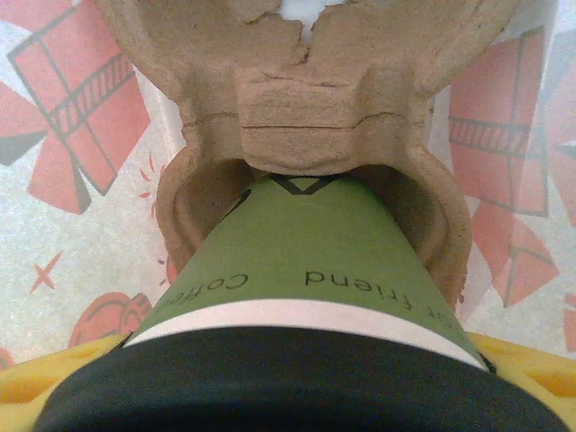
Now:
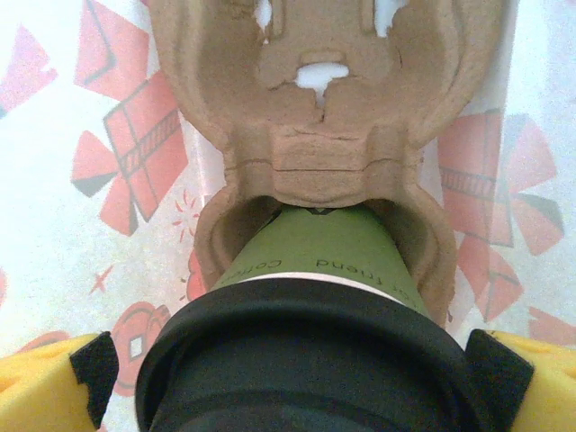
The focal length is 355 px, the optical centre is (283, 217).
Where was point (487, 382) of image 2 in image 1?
on the gripper
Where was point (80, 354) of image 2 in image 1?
on the gripper
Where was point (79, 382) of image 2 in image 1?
on the gripper
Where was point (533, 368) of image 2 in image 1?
on the gripper
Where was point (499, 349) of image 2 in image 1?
on the gripper
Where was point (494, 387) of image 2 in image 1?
on the gripper
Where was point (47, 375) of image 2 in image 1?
on the gripper
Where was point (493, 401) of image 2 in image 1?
on the gripper
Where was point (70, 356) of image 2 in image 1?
on the gripper
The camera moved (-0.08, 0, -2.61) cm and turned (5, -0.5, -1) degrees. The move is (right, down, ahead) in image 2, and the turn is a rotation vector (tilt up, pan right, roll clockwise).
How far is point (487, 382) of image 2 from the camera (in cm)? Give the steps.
Match in image 1: it moves with the camera, so can't triangulate
Depth by eye ~ 8.3 cm
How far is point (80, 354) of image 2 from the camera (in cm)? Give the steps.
Match in image 1: it moves with the camera, so can't triangulate
Depth by eye ~ 7.9 cm
